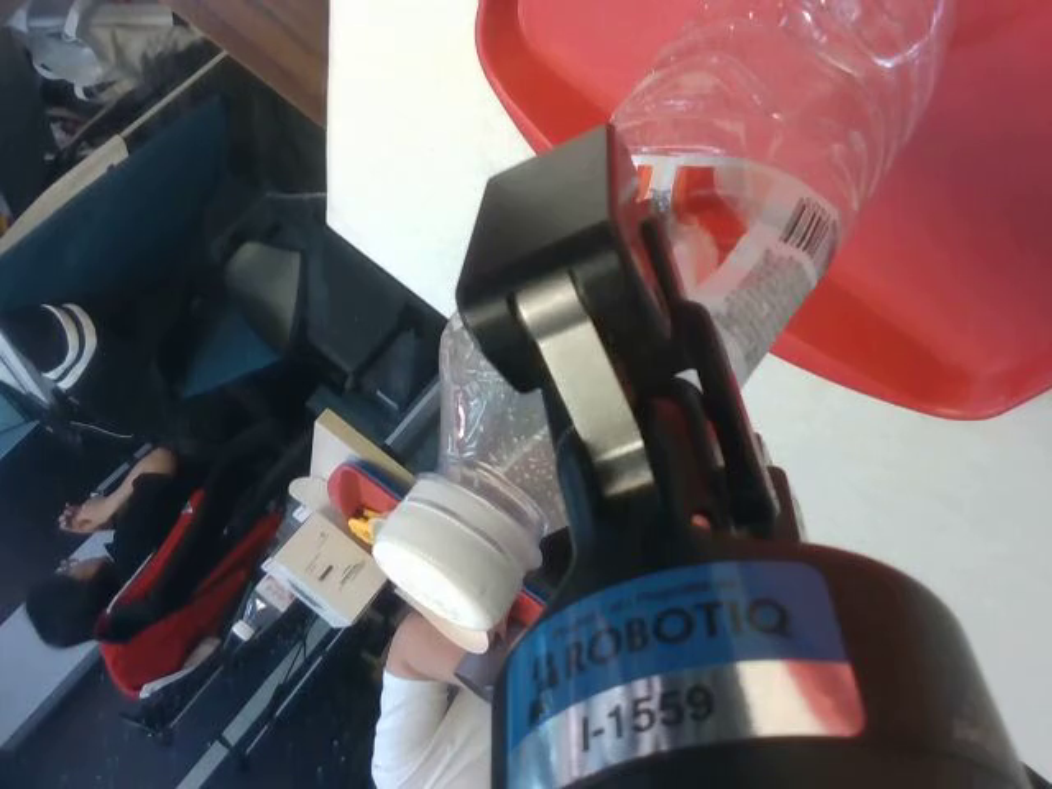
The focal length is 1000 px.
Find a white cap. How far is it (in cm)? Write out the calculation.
Location: (457, 554)
Opposite edges: (392, 512), (515, 594)
Size in pixels = √((515 − 392)² + (594 − 512)²) = 148 px
Real size ≈ 4.8 cm
Depth = focal length × real size / size in pixels = 1000 × 4.8 / 148 = 32.4 cm
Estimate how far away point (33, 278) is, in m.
1.749
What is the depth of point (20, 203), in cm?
211.2
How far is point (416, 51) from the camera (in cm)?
46.2
